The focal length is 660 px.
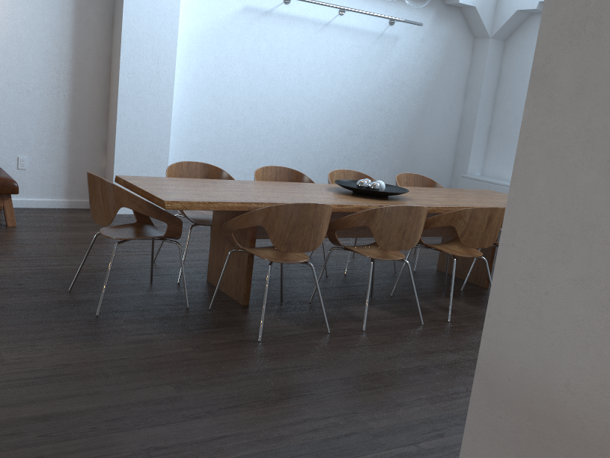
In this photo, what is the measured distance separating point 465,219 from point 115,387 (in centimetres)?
270

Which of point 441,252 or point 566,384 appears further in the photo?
point 441,252

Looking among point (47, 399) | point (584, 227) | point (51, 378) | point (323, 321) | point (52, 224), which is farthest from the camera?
point (52, 224)

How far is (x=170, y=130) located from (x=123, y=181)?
9.17 ft

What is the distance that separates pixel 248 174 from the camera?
8170mm

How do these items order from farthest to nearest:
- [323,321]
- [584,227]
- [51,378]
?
[323,321] > [51,378] > [584,227]

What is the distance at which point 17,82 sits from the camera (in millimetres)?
6545

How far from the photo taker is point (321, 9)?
26.9 ft

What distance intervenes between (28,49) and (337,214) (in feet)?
12.1

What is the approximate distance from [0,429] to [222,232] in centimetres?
239

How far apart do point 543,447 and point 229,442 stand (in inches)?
56.2

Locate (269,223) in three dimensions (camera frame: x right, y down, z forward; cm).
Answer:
(-21, -3, 387)

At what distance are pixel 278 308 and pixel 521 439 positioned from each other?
9.58 feet

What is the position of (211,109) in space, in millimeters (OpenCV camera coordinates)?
(-1088, -1390, 7715)

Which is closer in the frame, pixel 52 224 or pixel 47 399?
pixel 47 399

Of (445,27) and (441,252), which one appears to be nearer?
(441,252)

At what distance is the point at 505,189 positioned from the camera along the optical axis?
898 cm

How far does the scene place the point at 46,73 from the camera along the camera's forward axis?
6.67 meters

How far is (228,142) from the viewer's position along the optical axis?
7928mm

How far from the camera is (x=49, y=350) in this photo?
3406 millimetres

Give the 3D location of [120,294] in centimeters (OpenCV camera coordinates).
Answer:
(-124, 44, 443)

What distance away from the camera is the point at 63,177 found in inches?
275

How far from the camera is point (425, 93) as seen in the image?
30.8 ft
